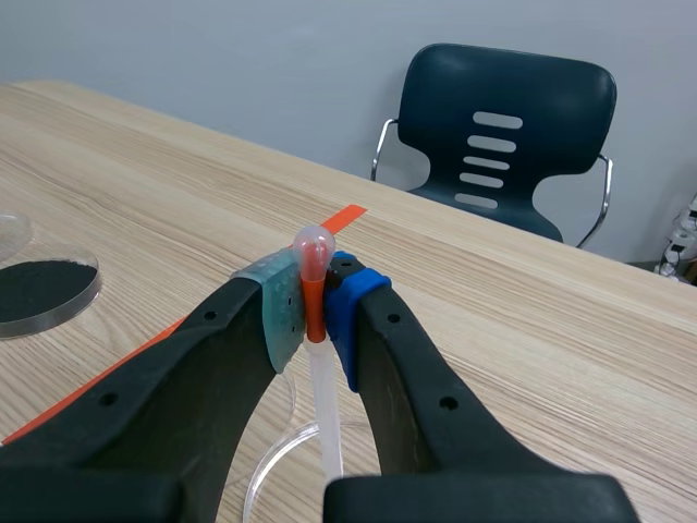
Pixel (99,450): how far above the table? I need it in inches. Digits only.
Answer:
6.0
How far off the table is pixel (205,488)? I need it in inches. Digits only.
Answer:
4.8
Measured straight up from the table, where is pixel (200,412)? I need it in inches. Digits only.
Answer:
5.4
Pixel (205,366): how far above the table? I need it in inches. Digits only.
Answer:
5.6
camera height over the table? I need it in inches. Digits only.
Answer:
8.1
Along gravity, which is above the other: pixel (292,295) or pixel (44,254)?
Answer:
pixel (292,295)
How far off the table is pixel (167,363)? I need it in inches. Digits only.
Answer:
5.9
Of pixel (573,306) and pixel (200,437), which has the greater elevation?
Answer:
pixel (200,437)
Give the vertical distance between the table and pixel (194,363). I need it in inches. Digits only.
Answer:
5.8
